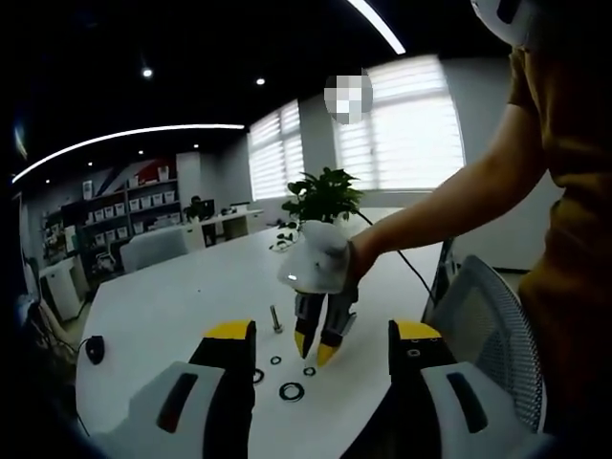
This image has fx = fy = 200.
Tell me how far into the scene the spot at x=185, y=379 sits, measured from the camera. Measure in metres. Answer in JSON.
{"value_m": 0.05}
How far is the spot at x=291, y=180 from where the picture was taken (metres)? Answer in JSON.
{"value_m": 3.38}
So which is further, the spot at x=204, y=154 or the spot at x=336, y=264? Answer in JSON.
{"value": "spot at x=204, y=154"}
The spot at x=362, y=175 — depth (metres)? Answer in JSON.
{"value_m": 2.52}
